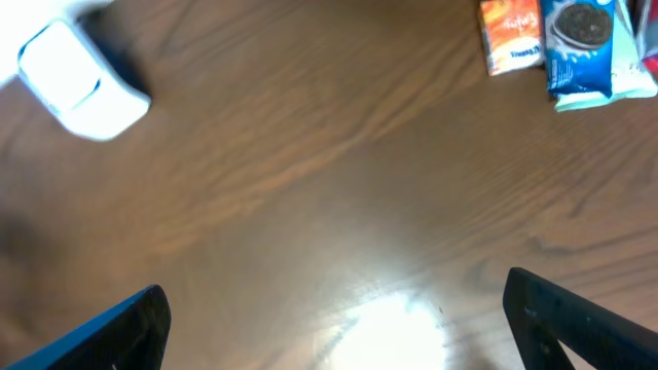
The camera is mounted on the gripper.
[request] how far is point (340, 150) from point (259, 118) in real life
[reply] Around 11.3 cm, point to point.
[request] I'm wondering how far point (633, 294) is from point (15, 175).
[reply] 82.1 cm
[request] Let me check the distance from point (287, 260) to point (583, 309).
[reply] ~37.6 cm
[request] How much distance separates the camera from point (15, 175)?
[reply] Approximately 50.5 cm.
